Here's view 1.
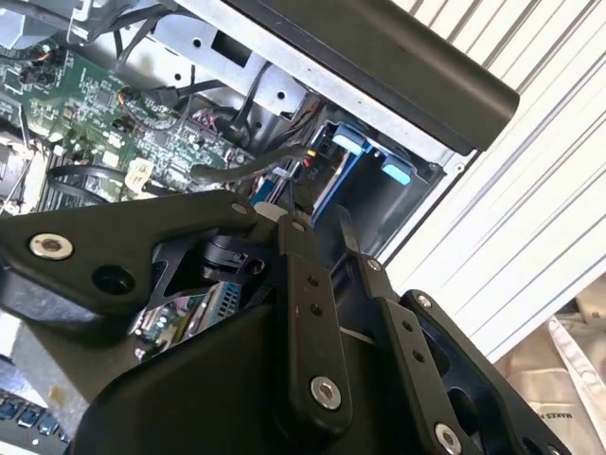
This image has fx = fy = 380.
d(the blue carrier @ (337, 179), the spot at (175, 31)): 13.7 centimetres.
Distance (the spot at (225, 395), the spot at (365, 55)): 15.5 centimetres.
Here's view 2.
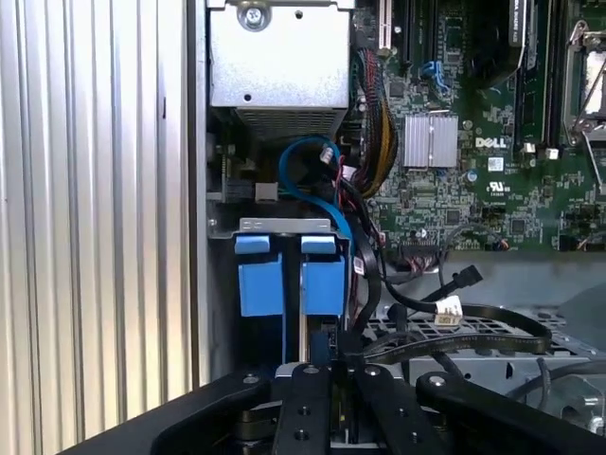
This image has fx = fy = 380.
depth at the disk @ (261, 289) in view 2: 18.3 centimetres.
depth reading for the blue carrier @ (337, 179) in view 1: 22.8 centimetres.
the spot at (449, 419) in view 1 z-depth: 6.9 centimetres.
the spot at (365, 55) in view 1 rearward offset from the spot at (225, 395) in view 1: 10.6 centimetres.
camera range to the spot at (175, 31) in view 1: 23.2 centimetres.
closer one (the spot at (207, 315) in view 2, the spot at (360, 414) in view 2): The spot at (360, 414) in view 2.
